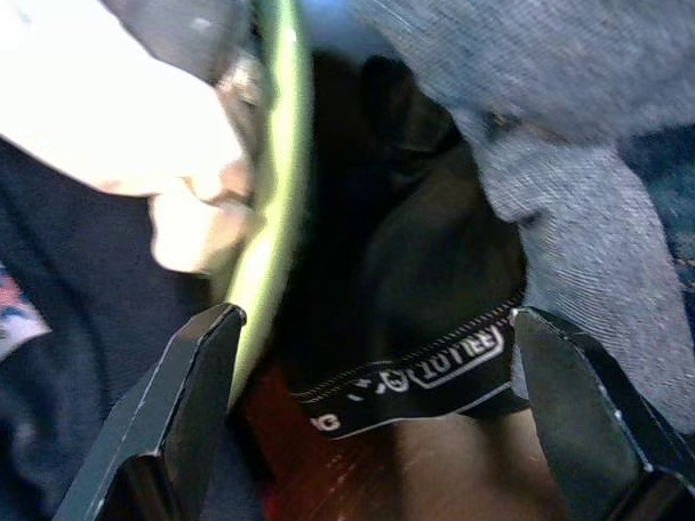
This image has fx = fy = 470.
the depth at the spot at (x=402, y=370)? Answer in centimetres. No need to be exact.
About 20 centimetres.
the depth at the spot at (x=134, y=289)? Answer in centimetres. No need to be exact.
About 14 centimetres.
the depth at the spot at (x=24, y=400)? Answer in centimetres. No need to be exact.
About 13 centimetres.
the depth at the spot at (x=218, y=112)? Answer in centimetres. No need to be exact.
About 12 centimetres.
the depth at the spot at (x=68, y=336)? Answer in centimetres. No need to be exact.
About 14 centimetres.
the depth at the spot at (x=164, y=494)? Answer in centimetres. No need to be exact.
About 7 centimetres.
